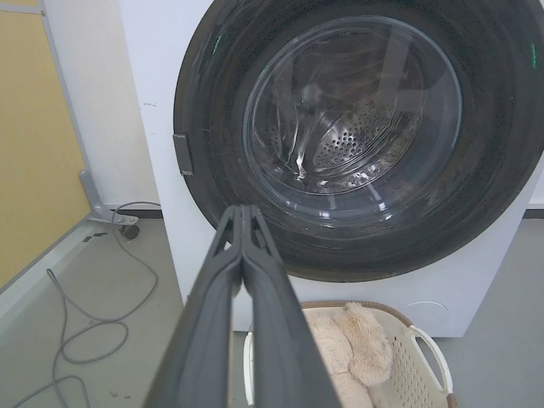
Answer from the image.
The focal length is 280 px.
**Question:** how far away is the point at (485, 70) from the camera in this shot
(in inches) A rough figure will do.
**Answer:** I'd estimate 13in.

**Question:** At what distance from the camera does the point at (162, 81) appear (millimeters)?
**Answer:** I'd estimate 369mm.

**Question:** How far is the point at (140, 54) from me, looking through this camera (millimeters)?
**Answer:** About 352mm from the camera.

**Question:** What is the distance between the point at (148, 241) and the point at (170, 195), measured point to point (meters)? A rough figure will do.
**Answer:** 0.62m or so.

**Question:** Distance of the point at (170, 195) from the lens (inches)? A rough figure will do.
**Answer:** Its depth is about 18in.

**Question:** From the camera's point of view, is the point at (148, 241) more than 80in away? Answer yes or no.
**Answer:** No

